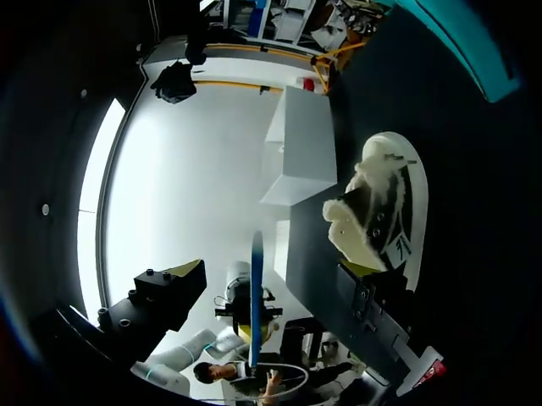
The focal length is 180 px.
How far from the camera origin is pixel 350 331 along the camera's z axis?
10.37 inches

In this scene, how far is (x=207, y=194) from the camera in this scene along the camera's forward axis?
5.008 ft

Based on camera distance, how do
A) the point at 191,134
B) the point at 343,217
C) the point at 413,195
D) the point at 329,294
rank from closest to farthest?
the point at 413,195 < the point at 343,217 < the point at 329,294 < the point at 191,134

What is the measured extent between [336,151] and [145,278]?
1.499 feet

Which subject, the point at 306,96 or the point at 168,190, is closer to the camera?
the point at 306,96

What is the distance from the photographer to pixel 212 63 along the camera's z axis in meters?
1.535

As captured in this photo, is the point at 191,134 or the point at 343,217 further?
the point at 191,134

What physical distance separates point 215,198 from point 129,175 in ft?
3.277

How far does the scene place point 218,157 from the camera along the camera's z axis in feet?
5.192

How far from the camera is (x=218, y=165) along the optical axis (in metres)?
1.575

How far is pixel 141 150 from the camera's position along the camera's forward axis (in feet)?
4.753

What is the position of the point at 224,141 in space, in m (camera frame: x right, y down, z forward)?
(-0.454, -0.571, 1.609)

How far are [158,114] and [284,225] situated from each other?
1787mm

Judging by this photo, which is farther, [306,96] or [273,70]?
[273,70]

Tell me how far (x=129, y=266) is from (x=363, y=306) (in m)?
2.005

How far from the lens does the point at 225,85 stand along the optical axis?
1.679m

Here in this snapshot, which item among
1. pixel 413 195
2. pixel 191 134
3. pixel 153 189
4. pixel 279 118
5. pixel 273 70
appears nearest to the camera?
pixel 413 195

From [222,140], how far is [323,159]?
141.3 cm

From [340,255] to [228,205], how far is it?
130.5 centimetres

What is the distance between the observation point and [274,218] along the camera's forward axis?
1615 mm

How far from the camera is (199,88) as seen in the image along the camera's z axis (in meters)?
1.638

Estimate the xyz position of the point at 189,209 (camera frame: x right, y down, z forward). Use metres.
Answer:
(-0.741, 0.073, 1.479)

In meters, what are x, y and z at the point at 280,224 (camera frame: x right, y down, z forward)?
(0.071, 0.195, 1.482)
